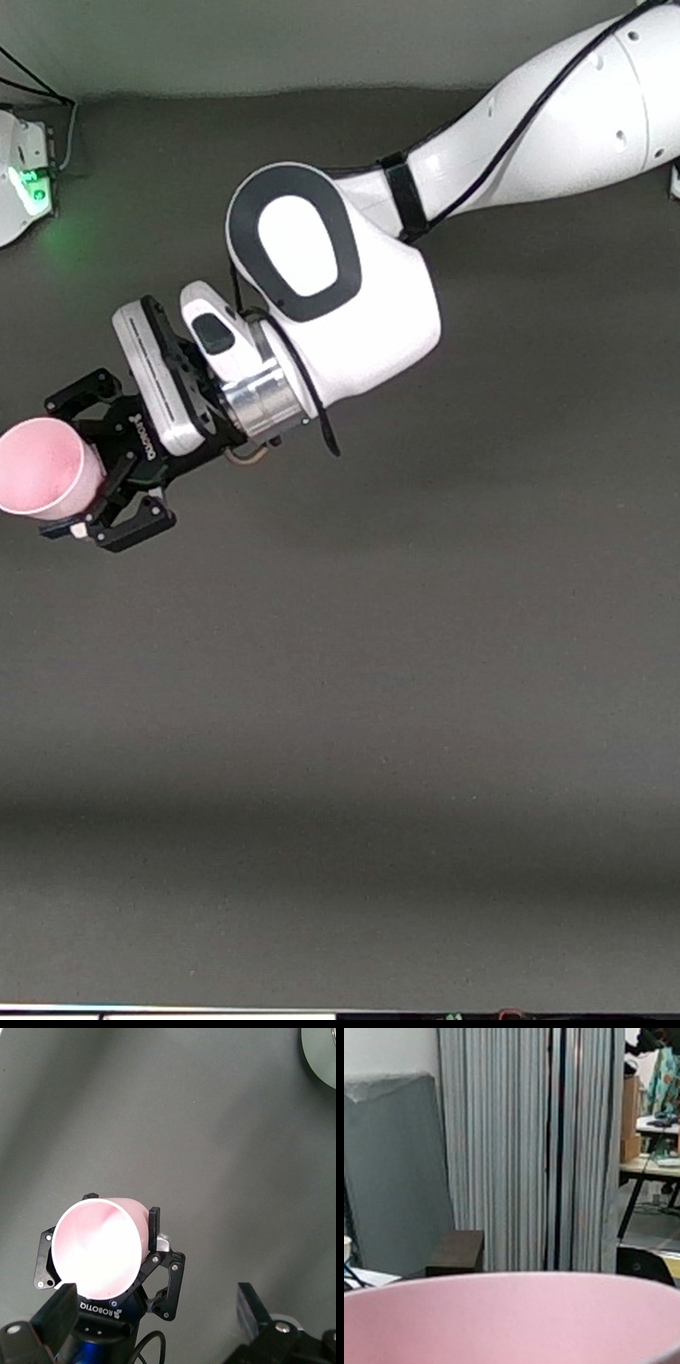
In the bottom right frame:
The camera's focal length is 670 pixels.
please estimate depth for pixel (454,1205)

About 268 cm.

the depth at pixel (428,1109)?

About 257 cm.

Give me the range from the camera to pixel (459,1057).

About 254 cm.

